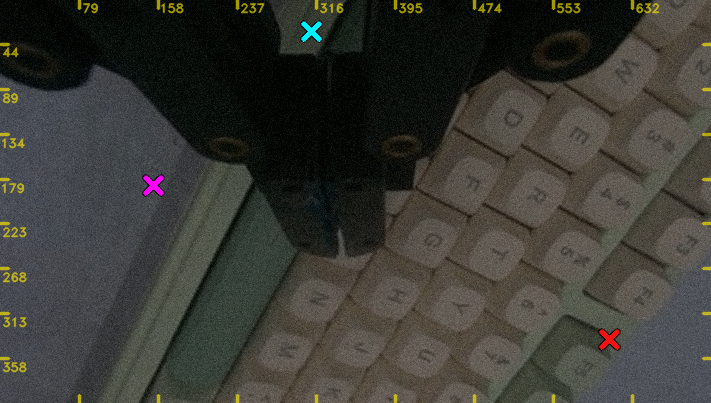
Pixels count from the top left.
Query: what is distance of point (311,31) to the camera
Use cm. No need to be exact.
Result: 11 centimetres.
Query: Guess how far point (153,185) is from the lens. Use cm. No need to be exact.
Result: 14 centimetres.
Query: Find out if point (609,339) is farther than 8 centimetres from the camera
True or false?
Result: True.
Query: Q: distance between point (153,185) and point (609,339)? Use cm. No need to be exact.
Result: 15 centimetres.
